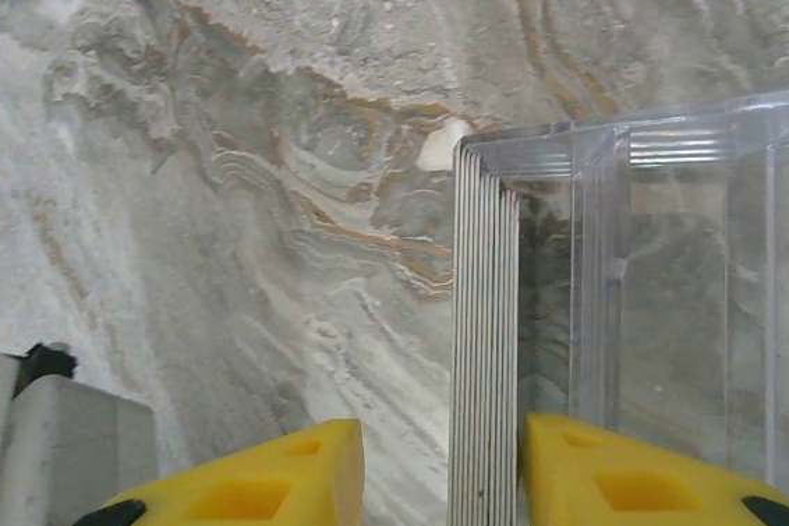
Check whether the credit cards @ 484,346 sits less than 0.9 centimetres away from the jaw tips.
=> No
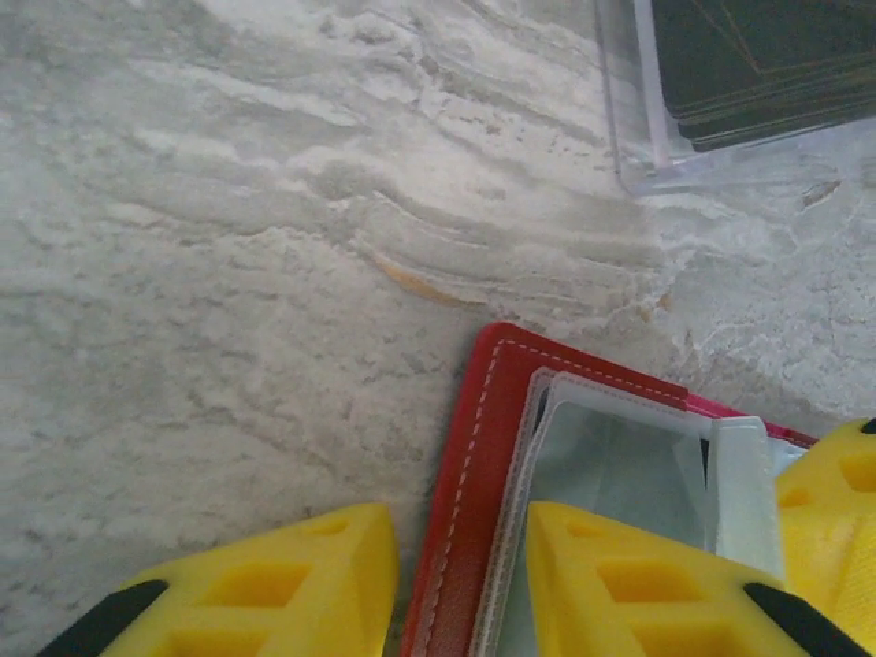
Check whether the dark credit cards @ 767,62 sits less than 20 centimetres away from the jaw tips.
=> Yes
